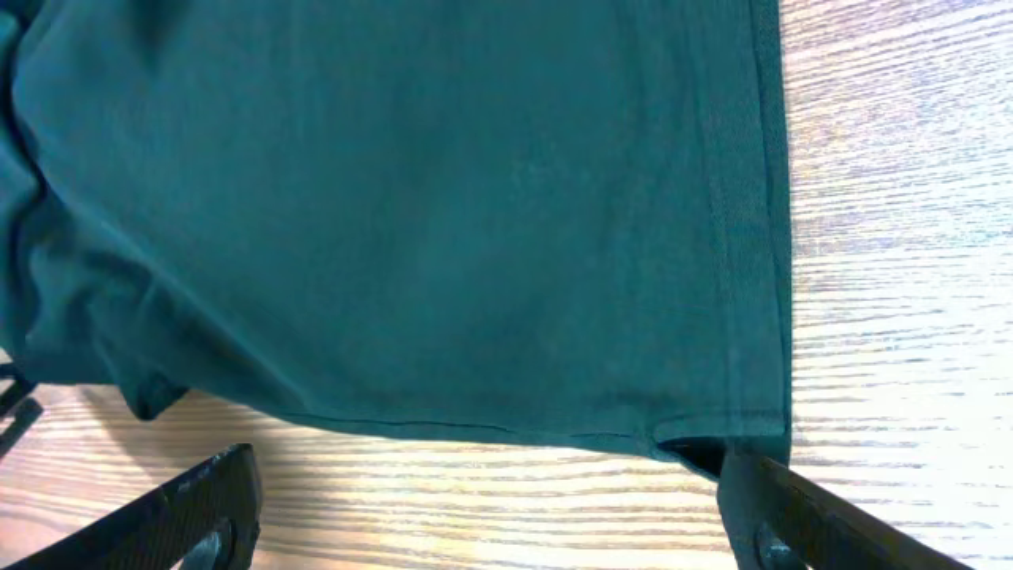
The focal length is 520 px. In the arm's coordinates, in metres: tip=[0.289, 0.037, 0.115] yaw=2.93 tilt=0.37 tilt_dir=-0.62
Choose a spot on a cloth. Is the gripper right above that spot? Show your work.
Cloth: at (391, 219)
Where the gripper would land: (608, 288)
Offset right in the picture ≈ -0.101 m
Offset up in the picture ≈ 0.022 m
Picture right, in the arm's axes = (cos(yaw), sin(yaw)) = (cos(2.93), sin(2.93)) = (-0.978, 0.210)
Picture up, in the arm's axes = (-sin(yaw), cos(yaw)) = (-0.210, -0.978)
Move = offset right × picture right + offset up × picture up = -0.101 × (-0.978, 0.210) + 0.022 × (-0.210, -0.978) = (0.094, -0.043) m
New position = tip + move = (0.289, 0.037) + (0.094, -0.043) = (0.383, -0.006) m
Distance to move = √(0.094² + (-0.043)²) = 0.103 m
Lined up (within 0.02 m)? 0.103 ≥ 0.02, so no
